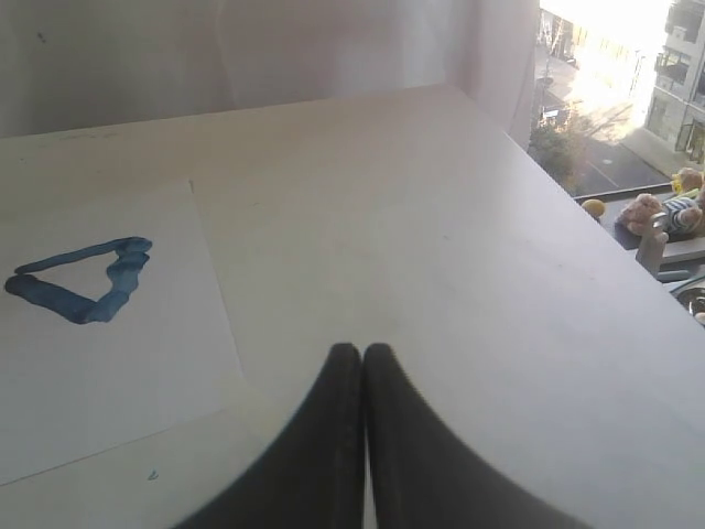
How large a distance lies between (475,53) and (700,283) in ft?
1.937

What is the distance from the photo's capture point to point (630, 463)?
0.275 metres

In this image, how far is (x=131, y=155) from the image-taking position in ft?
2.007

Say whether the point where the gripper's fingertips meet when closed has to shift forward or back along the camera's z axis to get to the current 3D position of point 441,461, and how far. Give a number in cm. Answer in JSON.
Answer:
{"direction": "back", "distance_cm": 4.7}

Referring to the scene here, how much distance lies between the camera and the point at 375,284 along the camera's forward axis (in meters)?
0.401

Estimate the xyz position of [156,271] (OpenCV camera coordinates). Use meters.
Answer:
(-0.153, 0.024, 0.429)

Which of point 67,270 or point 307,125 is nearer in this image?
point 67,270

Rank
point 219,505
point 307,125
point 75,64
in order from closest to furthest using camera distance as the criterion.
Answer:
point 219,505 < point 307,125 < point 75,64

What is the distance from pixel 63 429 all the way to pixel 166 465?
7.1 cm

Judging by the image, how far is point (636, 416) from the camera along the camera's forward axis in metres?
0.297

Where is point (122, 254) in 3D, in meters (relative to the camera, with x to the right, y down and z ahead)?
(-0.189, 0.010, 0.452)

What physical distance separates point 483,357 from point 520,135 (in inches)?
25.26

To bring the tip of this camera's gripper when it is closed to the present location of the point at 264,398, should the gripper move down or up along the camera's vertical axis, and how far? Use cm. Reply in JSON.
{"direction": "down", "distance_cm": 5.9}

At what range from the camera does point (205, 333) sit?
36.9cm

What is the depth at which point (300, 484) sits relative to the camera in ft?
0.226

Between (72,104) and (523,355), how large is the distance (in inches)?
27.31

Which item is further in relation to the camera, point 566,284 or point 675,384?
point 566,284

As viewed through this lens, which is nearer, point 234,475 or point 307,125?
point 234,475

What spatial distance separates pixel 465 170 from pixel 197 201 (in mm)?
262

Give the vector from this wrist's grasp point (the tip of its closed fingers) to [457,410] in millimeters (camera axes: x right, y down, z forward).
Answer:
(58, 61, 186)

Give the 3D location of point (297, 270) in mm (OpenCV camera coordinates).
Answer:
(-41, 23, 420)

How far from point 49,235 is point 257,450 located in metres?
0.311

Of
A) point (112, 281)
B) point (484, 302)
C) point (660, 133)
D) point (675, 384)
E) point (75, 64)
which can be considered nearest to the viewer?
point (675, 384)

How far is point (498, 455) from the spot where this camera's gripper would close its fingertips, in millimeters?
194

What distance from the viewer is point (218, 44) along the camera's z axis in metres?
0.742

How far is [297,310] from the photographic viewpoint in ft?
1.253

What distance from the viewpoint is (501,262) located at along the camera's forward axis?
1.355ft
